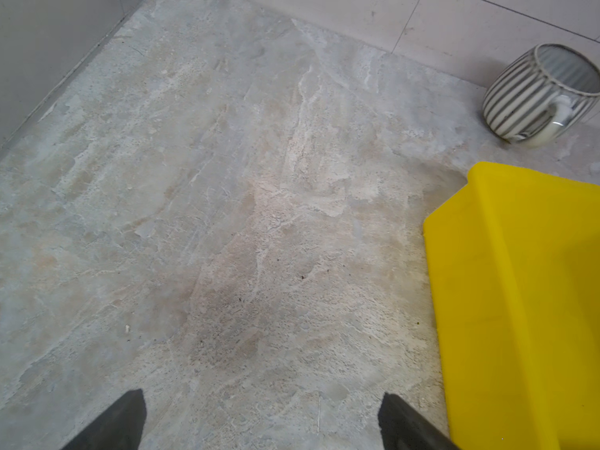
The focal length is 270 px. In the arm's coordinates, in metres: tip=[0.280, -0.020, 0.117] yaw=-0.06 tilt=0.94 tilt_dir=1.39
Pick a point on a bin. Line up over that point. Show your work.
Bin: pixel (532, 287)
Spot straight below the gripper: (244, 388)
Gap right in the image ≈ 0.275 m
Gap up in the image ≈ 0.079 m
Image right, in the arm's axes = (cos(yaw), sin(yaw)) = (cos(-0.06), sin(-0.06)) = (0.998, -0.060)
Image up, in the arm's axes = (-sin(yaw), cos(yaw)) = (0.060, 0.998)
Move = gap right · image right + gap up · image up = 0.275 · (0.998, -0.060) + 0.079 · (0.060, 0.998) = (0.279, 0.062) m
Goal = tip + move = (0.280, -0.020) + (0.279, 0.062) = (0.559, 0.042) m
Length of the move = √(0.279² + 0.062²) = 0.286 m
Lined up already (within 0.02 m)? 0.286 ≥ 0.02, so no
